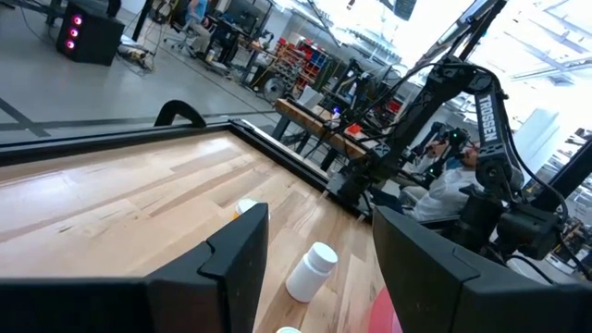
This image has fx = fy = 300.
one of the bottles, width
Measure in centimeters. About 4.0 cm, judging by the image.
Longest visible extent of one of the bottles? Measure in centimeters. Around 8.1 cm long.
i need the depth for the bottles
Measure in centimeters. It's about 36.5 cm away.
